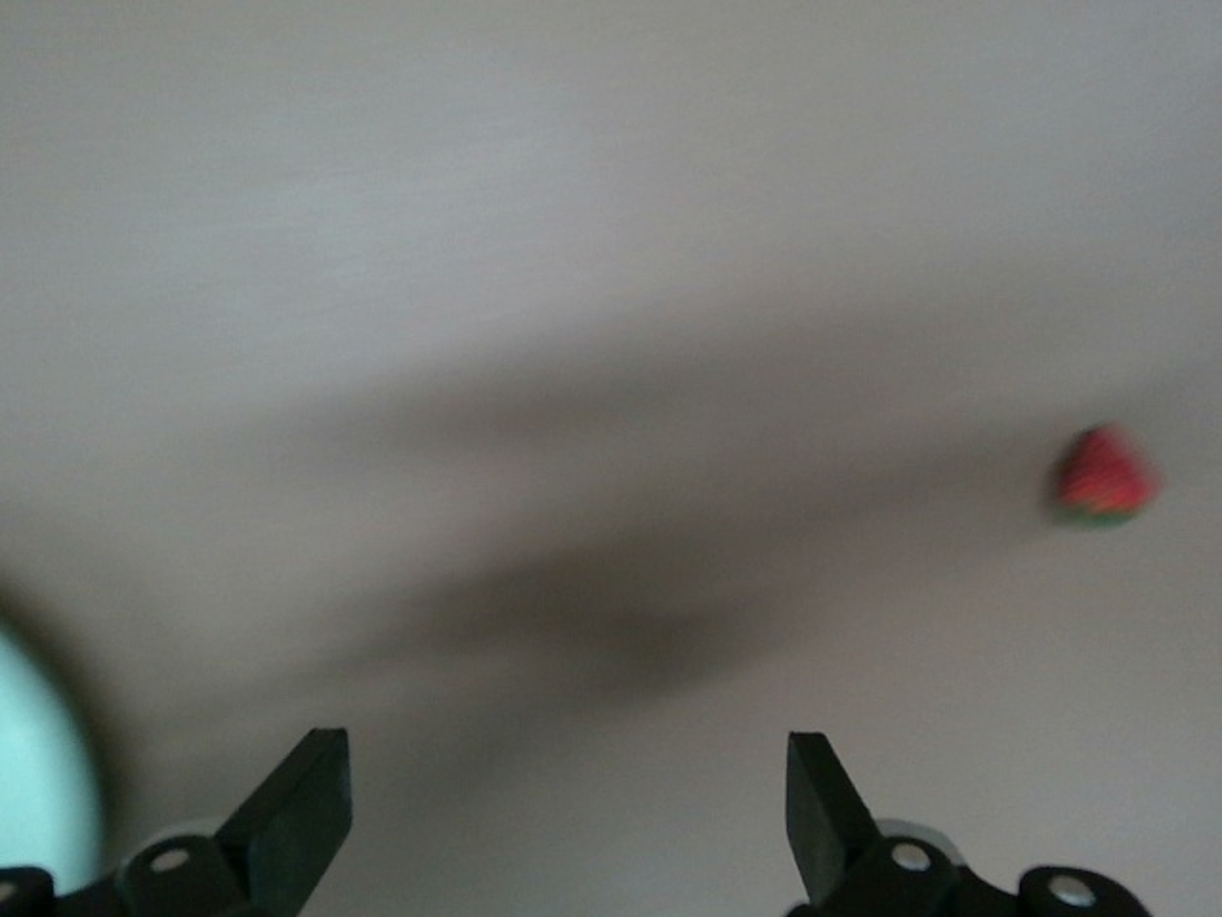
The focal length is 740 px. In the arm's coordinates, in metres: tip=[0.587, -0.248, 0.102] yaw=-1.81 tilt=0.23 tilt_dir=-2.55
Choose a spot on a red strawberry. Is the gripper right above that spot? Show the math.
Red strawberry: pixel (1104, 482)
Spot straight below the gripper: (536, 566)
Error right in the picture ≈ 0.225 m
Error up in the picture ≈ 0.020 m
Picture right, in the arm's axes = (cos(yaw), sin(yaw)) = (cos(-1.81), sin(-1.81)) = (-0.237, -0.972)
Picture up, in the arm's axes = (-sin(yaw), cos(yaw)) = (0.972, -0.237)
Move = error right × picture right + error up × picture up = 0.225 × (-0.237, -0.972) + 0.020 × (0.972, -0.237) = (-0.034, -0.223) m
New position = tip + move = (0.587, -0.248) + (-0.034, -0.223) = (0.553, -0.471) m
Distance to move = √((-0.034)² + (-0.223)²) = 0.226 m
Lined up (within 0.02 m)? 0.226 ≥ 0.02, so no
